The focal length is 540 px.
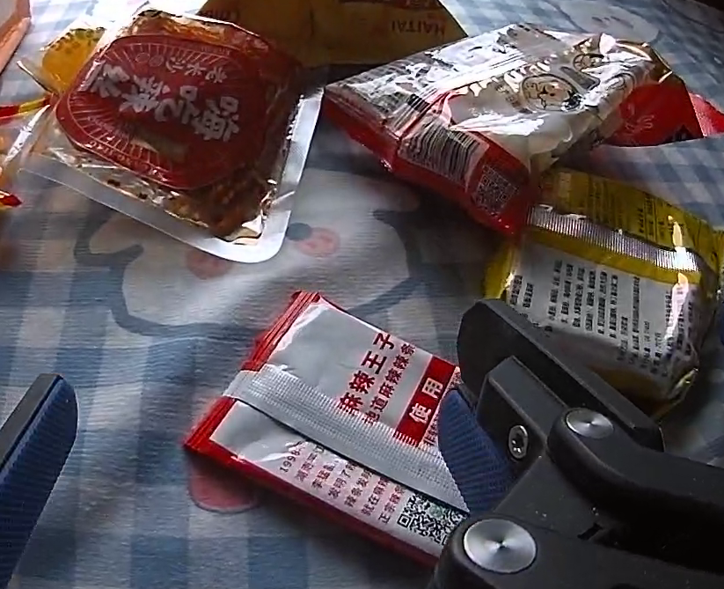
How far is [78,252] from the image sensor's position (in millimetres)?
164

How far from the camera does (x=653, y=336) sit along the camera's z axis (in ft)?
0.48

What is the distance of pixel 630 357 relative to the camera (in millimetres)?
146

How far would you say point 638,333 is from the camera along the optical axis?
5.85 inches

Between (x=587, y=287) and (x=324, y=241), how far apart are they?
0.09m

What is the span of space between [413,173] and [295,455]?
0.10 meters

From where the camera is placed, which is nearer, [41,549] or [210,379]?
[41,549]

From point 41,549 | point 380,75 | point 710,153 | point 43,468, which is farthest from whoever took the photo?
point 710,153

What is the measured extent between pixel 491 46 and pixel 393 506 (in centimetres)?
18.2

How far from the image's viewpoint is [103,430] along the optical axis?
5.15 inches

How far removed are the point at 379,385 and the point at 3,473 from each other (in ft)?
0.32

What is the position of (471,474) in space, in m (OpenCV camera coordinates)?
(0.022, 0.034, 0.099)

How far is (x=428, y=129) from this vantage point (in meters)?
0.18

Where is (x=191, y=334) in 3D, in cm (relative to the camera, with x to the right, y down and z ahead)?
(-4.9, 1.2, 15.3)

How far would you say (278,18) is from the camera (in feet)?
0.69

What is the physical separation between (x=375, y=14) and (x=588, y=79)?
0.10 metres

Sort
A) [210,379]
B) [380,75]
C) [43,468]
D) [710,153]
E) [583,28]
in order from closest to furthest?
[43,468], [210,379], [380,75], [710,153], [583,28]

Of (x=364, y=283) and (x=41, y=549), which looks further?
(x=364, y=283)

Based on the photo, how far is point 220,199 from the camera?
0.17 m

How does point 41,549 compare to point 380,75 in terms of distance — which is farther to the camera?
point 380,75

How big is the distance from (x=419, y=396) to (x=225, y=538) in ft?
0.20

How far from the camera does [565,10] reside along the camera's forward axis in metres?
0.34

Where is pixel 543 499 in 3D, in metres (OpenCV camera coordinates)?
(0.027, 0.029, 0.071)
